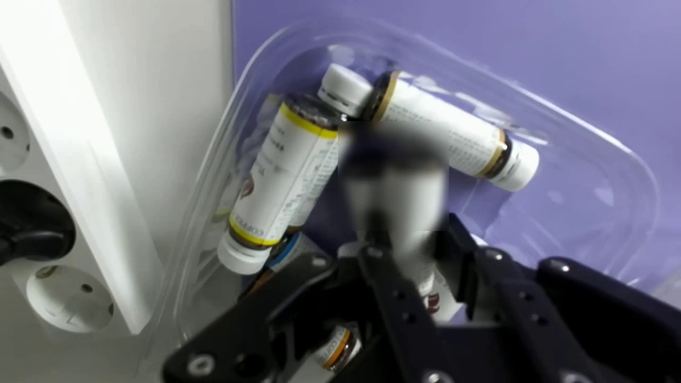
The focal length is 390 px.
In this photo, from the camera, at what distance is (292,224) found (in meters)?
0.179

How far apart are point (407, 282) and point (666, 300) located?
0.677 ft

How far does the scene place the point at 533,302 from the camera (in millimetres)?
96

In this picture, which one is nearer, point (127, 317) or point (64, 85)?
point (64, 85)

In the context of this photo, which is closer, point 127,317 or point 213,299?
point 127,317

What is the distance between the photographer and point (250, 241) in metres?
0.160

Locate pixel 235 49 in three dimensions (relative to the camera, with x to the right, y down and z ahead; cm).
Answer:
(-4.7, -6.4, 17.3)

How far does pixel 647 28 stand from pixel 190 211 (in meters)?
0.228

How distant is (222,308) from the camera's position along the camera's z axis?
0.774ft

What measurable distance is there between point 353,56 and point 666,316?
140 millimetres

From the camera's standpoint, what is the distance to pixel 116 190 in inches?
7.54

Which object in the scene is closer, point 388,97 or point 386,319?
point 386,319

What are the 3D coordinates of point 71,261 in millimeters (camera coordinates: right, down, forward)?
(-122, 31, 176)

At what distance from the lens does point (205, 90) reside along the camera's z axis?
182 millimetres

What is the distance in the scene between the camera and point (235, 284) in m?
0.228

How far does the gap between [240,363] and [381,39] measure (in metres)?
0.140

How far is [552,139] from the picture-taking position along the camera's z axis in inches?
7.27
